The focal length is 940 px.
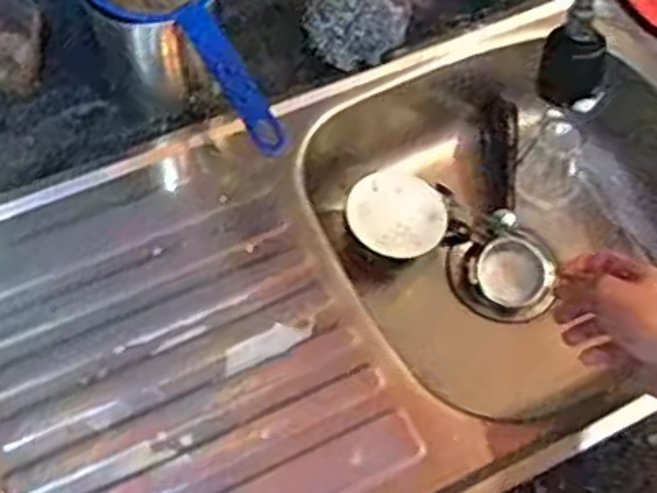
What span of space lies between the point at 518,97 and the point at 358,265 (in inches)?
10.23

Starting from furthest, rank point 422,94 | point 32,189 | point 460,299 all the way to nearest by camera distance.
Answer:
point 422,94
point 460,299
point 32,189

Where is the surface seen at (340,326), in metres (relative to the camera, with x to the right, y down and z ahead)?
(0.010, 0.064, 0.750)

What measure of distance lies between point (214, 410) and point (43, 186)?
26.2 cm

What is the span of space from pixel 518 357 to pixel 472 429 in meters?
0.210

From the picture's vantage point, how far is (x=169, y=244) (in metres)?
0.783

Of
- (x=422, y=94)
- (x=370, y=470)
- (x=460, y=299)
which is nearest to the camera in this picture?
(x=370, y=470)

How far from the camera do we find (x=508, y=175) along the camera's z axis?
0.987m

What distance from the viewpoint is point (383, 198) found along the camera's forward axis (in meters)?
0.897

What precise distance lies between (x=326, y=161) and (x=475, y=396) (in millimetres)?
285

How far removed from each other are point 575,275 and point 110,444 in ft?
1.225

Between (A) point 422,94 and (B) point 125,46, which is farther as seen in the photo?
(A) point 422,94

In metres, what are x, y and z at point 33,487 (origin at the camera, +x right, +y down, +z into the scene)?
(-0.211, 0.172, 0.668)

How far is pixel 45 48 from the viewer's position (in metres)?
0.827

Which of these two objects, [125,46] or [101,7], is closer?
[101,7]

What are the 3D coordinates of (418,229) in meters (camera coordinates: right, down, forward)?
(0.084, -0.016, 0.883)

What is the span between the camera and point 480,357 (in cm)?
92.1

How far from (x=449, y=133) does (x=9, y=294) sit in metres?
0.492

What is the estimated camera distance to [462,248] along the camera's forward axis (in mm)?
923

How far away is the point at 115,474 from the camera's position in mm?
677

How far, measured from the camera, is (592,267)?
725mm

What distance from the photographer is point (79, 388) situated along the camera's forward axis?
0.714 meters
